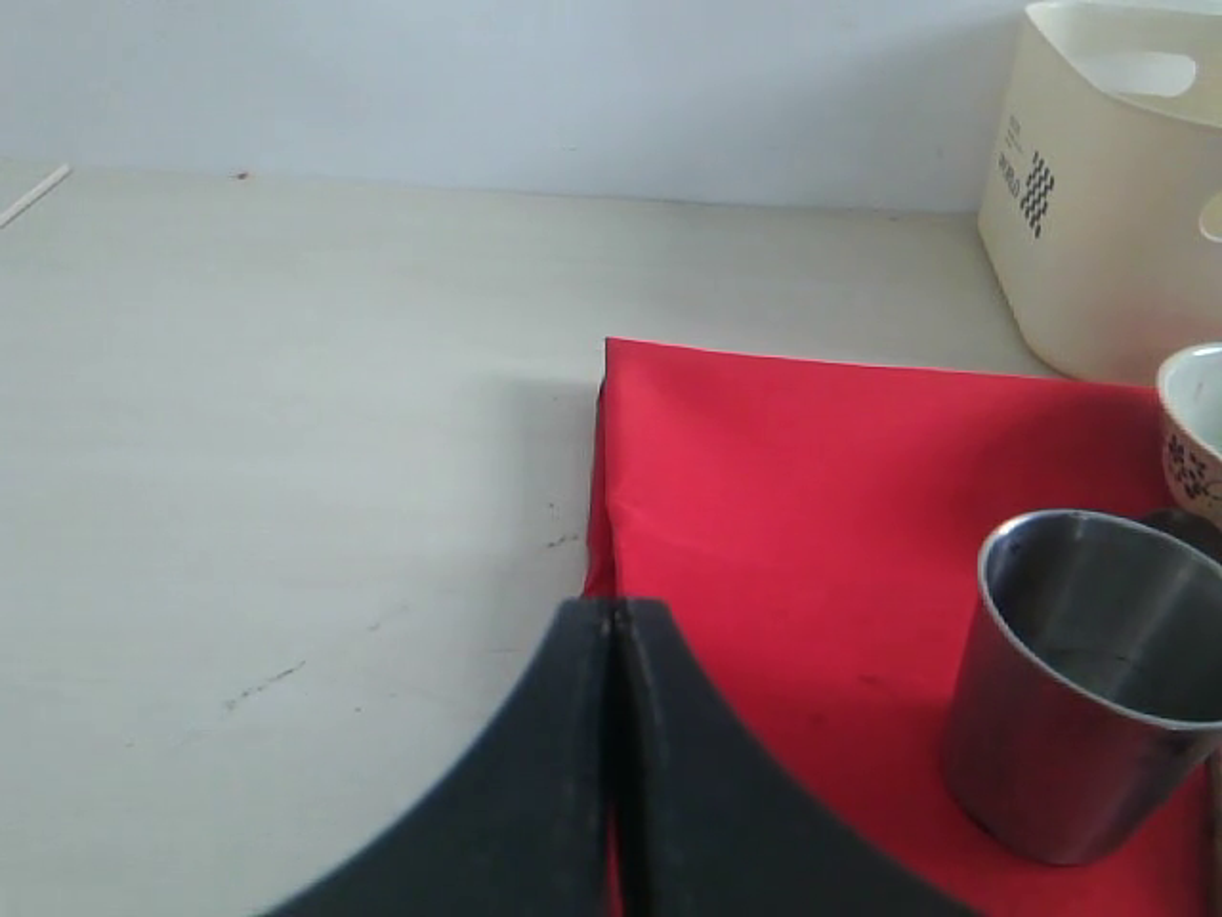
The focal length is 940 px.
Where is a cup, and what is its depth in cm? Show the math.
Pixel: (1037, 717)
Opposite edges: (1057, 863), (1125, 520)
Size in the image = √((1125 - 1057)² + (863 - 520)²) = 350 px
Physical size ≈ 9.9 cm
Distance = focal length · physical size / size in the image = 940 · 9.9 / 350 = 26.6 cm
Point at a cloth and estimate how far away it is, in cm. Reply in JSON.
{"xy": [808, 507], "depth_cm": 38.8}
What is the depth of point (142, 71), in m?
0.611
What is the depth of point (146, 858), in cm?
26.9
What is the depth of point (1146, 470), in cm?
41.2
